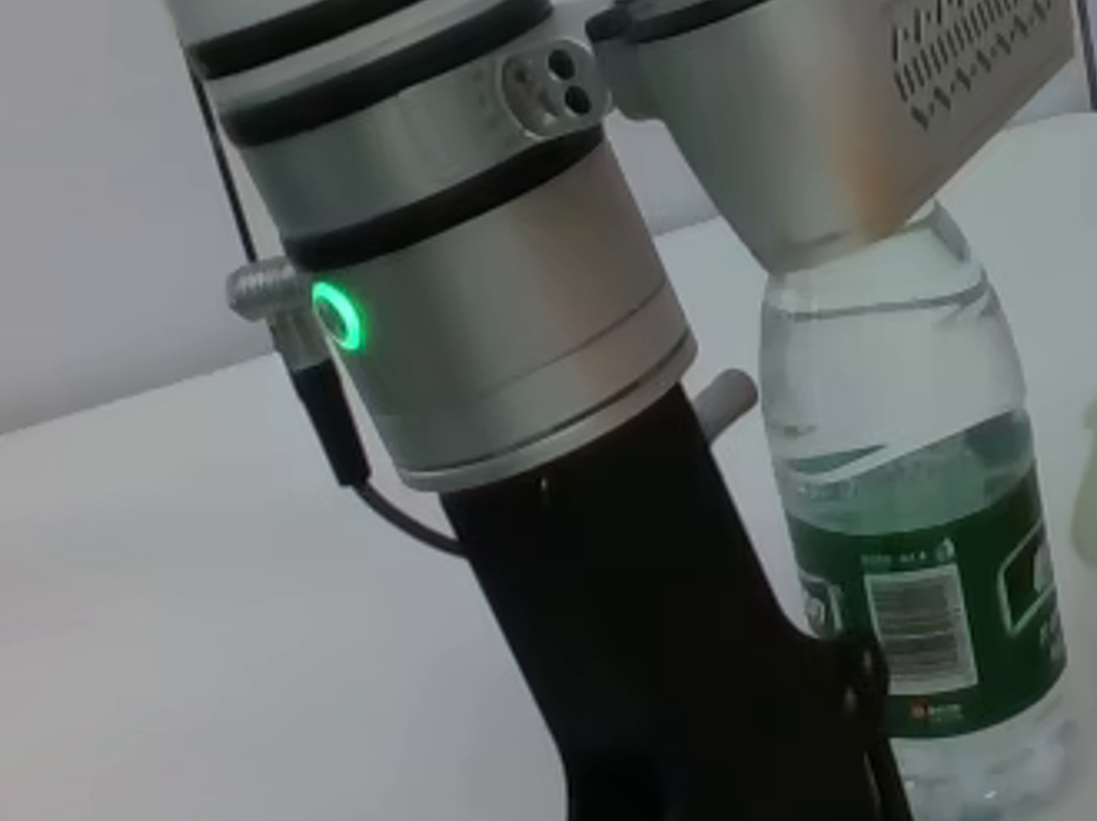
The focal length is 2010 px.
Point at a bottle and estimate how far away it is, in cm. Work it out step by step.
Location: (889, 363)
Edges: (794, 540), (1037, 503)
Span in pixels = √((1037 − 794)² + (540 − 503)²) = 246 px
Actual span ≈ 5.5 cm
Depth = focal length × actual span ÷ span in pixels = 2010 × 5.5 ÷ 246 = 44.9 cm
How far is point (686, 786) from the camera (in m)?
0.325
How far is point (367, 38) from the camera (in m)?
0.301
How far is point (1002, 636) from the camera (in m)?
0.454
